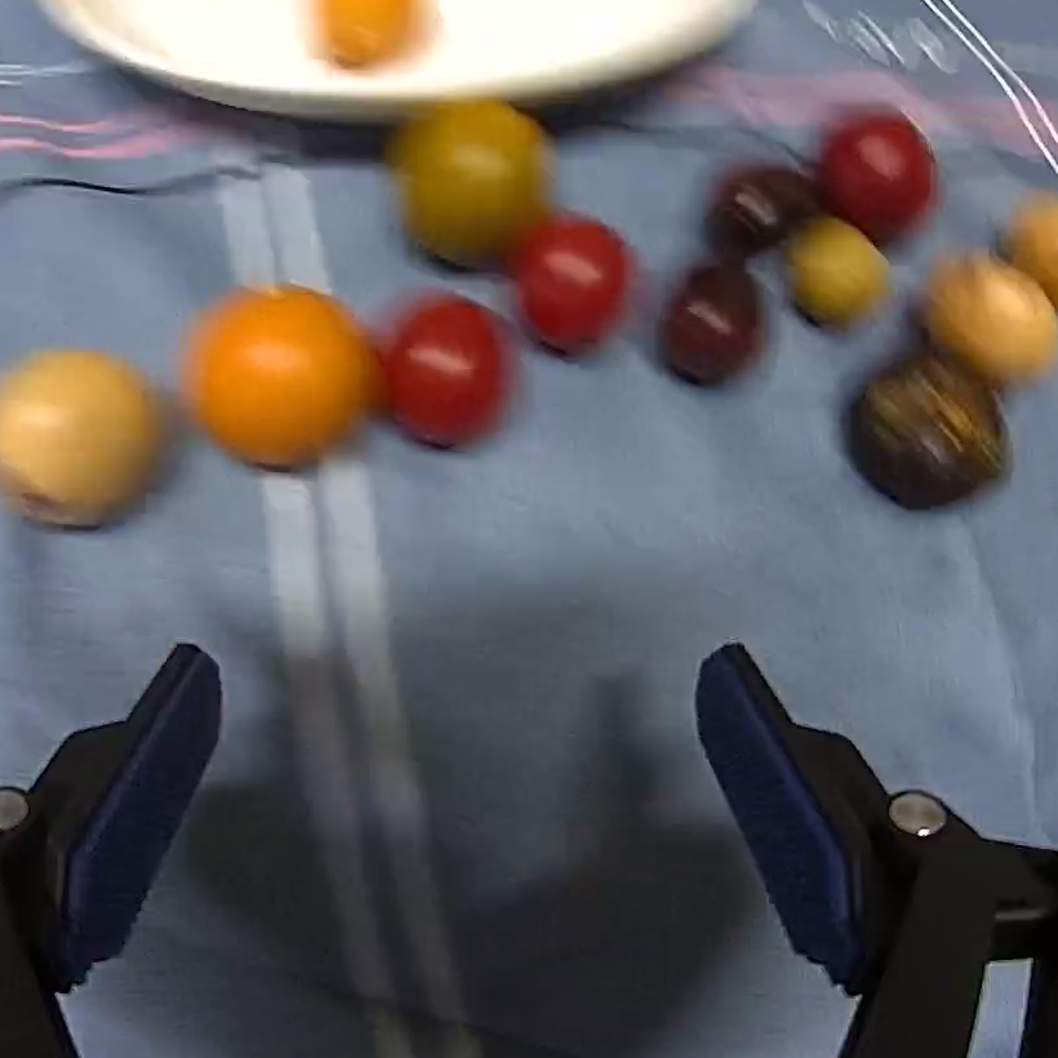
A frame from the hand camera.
Does the red fruit near (x=573, y=269) exceed the width that fits between gripper fingers opened to 7 centimeters? Reply YES or NO. NO
Going by the photo, to move the dark brown round fruit near (x=924, y=426) to where the red fruit near (x=573, y=269) is, would you go right or left? Left
